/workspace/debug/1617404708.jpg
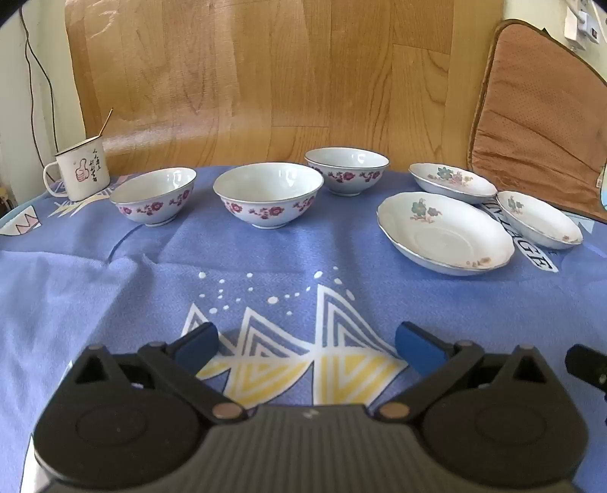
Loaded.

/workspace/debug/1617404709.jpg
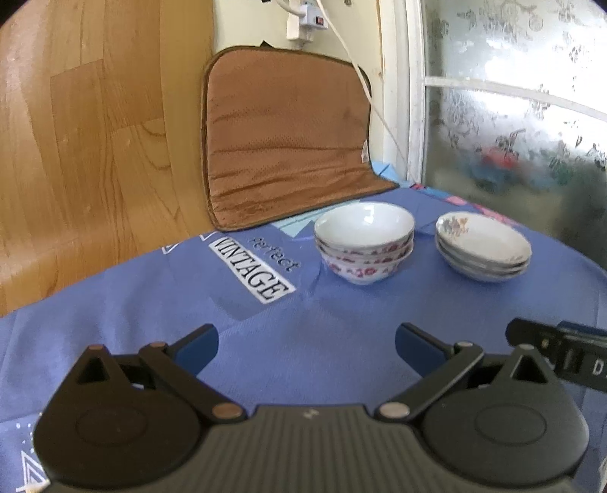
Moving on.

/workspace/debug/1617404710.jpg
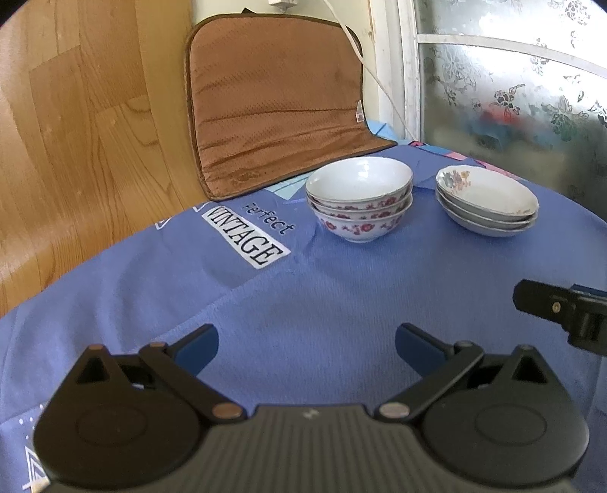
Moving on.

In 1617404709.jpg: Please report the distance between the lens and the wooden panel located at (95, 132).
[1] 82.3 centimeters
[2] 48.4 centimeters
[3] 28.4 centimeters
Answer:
3
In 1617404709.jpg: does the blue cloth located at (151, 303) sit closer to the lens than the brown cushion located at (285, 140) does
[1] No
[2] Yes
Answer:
2
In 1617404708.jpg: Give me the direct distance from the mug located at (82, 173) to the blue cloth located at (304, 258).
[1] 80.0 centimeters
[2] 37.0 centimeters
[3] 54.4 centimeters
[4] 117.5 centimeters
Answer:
2
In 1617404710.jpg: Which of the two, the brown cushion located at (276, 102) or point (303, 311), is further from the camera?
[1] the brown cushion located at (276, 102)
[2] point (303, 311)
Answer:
1
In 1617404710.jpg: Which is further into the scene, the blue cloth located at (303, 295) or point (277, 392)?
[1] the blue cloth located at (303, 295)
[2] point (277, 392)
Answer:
1
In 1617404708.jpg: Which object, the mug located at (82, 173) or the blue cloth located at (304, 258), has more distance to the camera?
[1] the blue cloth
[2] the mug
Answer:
2
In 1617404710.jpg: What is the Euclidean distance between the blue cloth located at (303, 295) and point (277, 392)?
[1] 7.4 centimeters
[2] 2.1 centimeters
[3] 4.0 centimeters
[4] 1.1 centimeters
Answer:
1
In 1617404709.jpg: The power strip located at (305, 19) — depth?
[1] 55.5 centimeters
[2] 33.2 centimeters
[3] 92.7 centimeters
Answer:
2
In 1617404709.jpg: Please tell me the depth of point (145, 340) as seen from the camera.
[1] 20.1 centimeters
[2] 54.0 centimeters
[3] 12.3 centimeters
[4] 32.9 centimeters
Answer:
1
